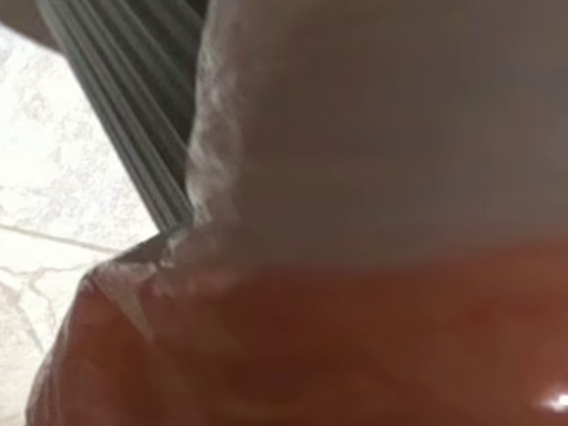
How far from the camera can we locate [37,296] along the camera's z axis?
17.40 inches

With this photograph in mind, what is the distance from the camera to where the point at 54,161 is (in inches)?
15.88

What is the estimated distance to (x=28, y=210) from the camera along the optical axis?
41.3cm

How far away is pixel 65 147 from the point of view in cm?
40.2
